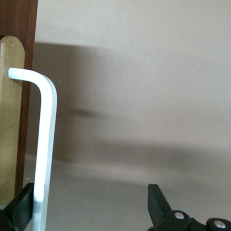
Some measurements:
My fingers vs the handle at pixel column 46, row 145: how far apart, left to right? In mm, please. 29 millimetres to the left.
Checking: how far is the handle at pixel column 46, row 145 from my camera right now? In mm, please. 125 millimetres.
